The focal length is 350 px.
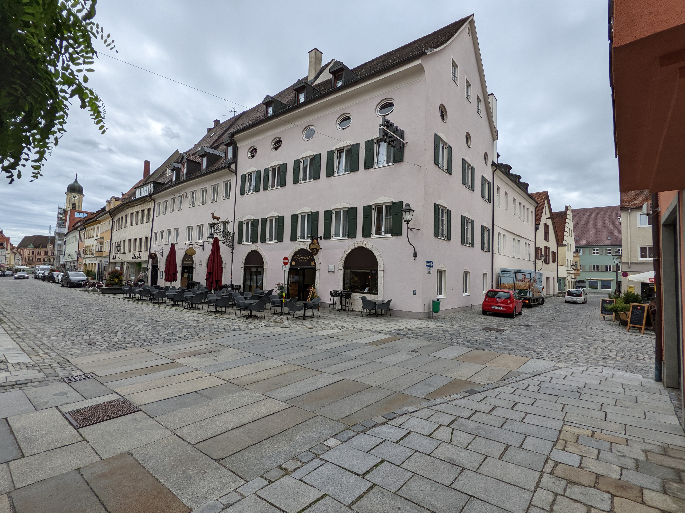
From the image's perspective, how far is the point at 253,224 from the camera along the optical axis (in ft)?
79.4

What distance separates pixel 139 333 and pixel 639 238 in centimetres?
3749

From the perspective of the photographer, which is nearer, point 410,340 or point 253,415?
point 253,415

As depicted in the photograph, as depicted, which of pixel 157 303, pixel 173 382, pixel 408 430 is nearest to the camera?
pixel 408 430

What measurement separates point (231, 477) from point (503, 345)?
9.04m

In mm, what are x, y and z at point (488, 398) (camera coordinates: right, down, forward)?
(2241, 2181, 5352)

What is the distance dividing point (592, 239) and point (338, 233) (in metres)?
63.9

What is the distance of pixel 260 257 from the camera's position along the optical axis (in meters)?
23.7

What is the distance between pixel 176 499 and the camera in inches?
112

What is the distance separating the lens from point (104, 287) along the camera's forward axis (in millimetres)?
28047

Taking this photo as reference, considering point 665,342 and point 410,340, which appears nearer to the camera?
point 665,342

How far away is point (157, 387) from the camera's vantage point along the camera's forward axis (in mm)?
5676

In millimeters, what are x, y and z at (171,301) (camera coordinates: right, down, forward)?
(-11229, 2962, 22953)

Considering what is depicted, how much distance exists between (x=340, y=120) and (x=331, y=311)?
10.6 m

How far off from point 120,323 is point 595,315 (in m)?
24.6

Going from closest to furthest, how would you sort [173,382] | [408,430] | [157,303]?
1. [408,430]
2. [173,382]
3. [157,303]

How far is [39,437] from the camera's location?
12.6 ft

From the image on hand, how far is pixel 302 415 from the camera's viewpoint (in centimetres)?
460

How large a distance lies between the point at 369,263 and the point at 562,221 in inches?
1733

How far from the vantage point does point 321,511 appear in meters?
2.67

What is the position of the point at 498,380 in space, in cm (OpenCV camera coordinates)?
(289, 230, 650)

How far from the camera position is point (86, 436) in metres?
3.92

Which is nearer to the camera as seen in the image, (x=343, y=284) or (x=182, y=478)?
(x=182, y=478)
